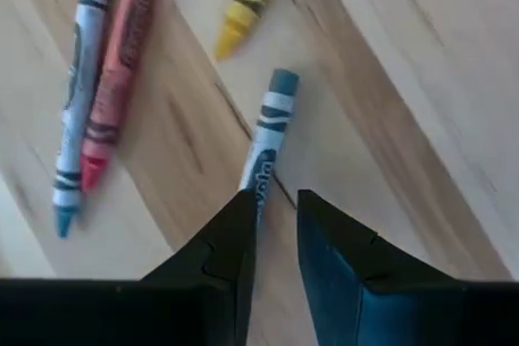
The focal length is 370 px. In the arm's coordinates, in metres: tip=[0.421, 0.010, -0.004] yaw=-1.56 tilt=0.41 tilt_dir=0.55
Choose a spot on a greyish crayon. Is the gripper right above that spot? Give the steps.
Greyish crayon: at (267, 142)
Spot straight below the gripper: (281, 206)
Error right in the image ≈ -0.003 m
Error up in the image ≈ 0.020 m
Image right, in the arm's axes = (cos(yaw), sin(yaw)) = (cos(-1.56), sin(-1.56)) = (0.011, -1.000)
Image up, in the arm's axes = (-sin(yaw), cos(yaw)) = (1.000, 0.011)
Move = error right × image right + error up × image up = -0.003 × (0.011, -1.000) + 0.020 × (1.000, 0.011) = (0.020, 0.003) m
New position = tip + move = (0.421, 0.010) + (0.020, 0.003) = (0.441, 0.013) m
Length of the move = √(0.020² + 0.003²) = 0.02022 m
Lined up (within 0.02 m)? 0.02022 ≥ 0.02, so no
